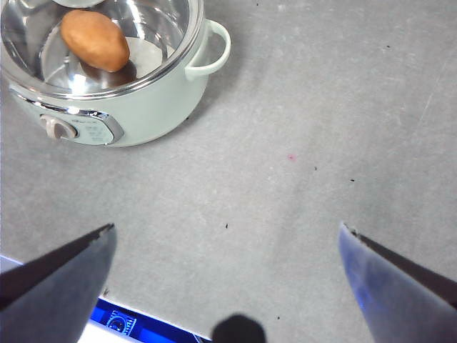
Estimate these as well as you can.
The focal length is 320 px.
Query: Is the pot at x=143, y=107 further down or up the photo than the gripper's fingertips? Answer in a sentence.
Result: In the photo, the pot at x=143, y=107 appears further up.
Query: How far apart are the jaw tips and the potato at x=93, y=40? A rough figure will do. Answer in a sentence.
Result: The Euclidean distance from the gripper fingertips to the potato at x=93, y=40 is 13 in.
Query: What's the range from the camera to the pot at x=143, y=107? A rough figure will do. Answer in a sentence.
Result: The depth of the pot at x=143, y=107 is 14 in.
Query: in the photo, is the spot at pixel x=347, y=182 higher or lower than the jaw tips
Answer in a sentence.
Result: The spot at pixel x=347, y=182 is higher in the photo.
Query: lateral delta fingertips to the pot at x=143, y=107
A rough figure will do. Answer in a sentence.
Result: The side-to-side move that centers the gripper on the pot at x=143, y=107 is 4 in to the left.
